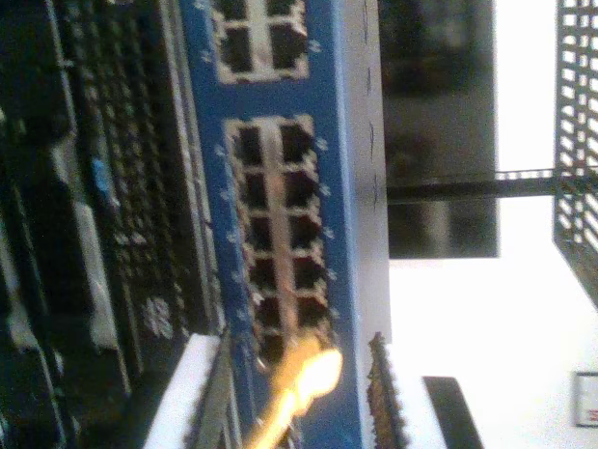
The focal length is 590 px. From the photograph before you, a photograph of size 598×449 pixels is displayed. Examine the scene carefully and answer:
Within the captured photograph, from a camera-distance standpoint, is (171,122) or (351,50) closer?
(171,122)

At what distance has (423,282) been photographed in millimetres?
2834

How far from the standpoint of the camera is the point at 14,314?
7.49 inches

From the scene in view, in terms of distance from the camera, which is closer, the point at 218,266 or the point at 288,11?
the point at 288,11

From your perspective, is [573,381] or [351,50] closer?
[351,50]

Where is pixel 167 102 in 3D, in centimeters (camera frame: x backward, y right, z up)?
(-16.3, -3.6, 3.4)

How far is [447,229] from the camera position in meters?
2.74

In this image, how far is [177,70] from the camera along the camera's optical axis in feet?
0.54

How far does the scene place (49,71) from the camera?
164 mm

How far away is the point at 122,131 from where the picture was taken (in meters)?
0.17

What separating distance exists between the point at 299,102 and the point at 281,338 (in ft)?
0.25

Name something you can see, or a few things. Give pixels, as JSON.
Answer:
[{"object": "cable", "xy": [295, 381]}]

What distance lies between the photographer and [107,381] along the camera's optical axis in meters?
0.20

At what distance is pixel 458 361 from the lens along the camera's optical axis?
2.87m

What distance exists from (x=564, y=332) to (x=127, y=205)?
294.2 centimetres

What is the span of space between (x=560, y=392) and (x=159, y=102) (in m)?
3.05

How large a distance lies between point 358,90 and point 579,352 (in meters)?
2.93

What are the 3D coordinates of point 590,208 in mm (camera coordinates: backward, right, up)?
(-460, 228, 13)
